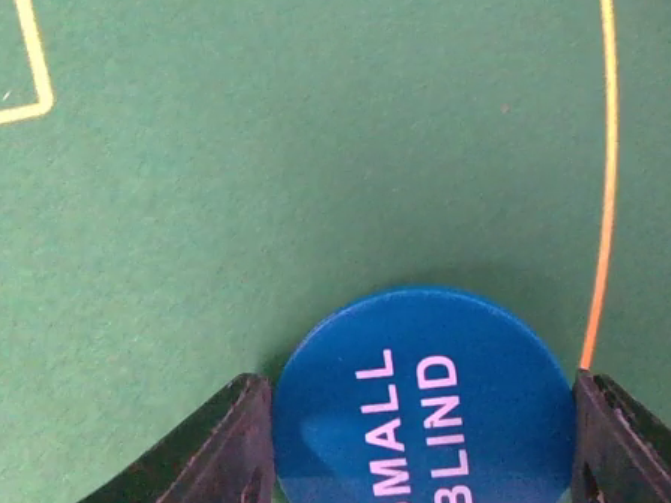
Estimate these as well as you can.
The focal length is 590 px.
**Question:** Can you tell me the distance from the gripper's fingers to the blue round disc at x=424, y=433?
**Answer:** About 0.006 metres straight-line.

